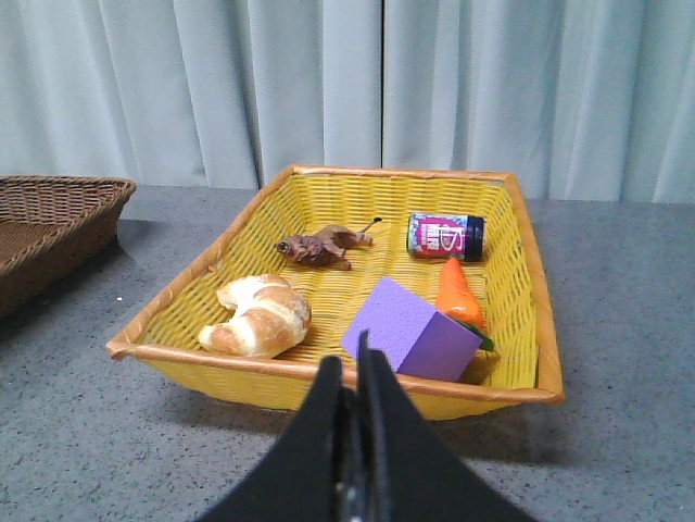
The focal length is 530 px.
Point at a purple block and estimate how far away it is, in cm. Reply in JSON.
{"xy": [424, 343], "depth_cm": 34.2}
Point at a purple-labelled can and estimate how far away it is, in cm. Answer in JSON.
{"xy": [436, 234], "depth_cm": 55.5}
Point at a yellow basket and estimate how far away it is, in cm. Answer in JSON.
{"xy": [307, 198], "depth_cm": 66.9}
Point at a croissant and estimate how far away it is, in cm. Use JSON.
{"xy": [272, 321], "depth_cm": 40.9}
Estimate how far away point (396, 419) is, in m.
0.085
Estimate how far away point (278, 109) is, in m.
0.778
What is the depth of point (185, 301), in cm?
43.5
